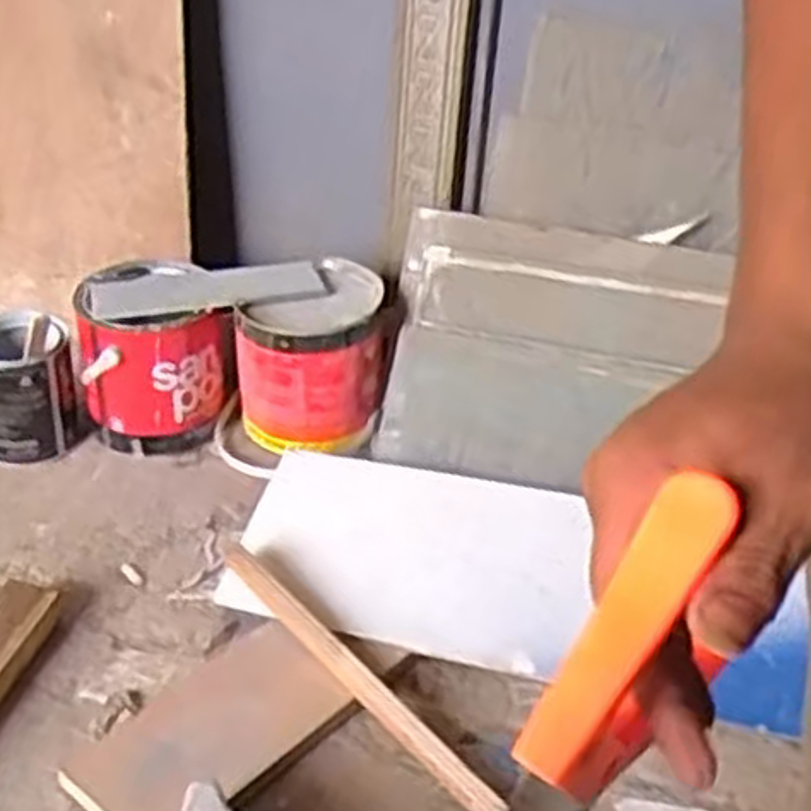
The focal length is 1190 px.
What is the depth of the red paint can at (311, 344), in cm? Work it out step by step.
Endpoints: (332, 256), (331, 454)
Real size ≈ 20.6 cm
Size in pixels = √((332 − 331)² + (454 − 256)²) = 198 px
Depth = focal length × real size / size in pixels = 1190 × 20.6 / 198 = 123.8 cm
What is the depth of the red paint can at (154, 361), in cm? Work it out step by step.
Endpoints: (153, 261), (153, 454)
Real size ≈ 20.7 cm
Size in pixels = 454 − 261 = 193 px
Depth = focal length × real size / size in pixels = 1190 × 20.7 / 193 = 127.6 cm
